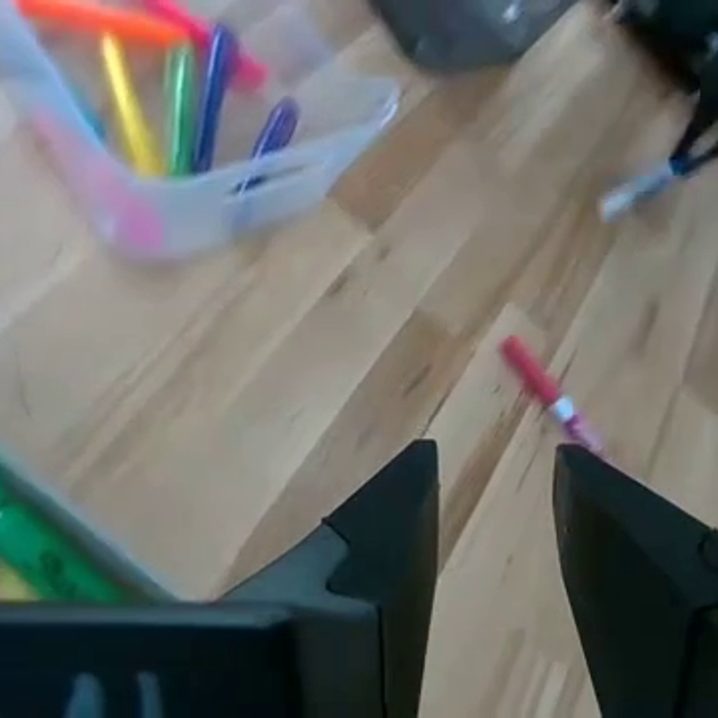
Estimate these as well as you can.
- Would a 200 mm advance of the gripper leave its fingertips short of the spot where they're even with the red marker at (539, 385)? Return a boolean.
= true
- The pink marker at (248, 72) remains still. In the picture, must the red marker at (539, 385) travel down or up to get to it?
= up
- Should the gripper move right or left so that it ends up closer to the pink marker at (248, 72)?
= left
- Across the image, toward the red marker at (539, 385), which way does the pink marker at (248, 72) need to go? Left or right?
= right
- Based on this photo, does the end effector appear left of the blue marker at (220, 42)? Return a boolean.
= false
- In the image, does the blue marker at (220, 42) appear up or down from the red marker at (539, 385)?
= up
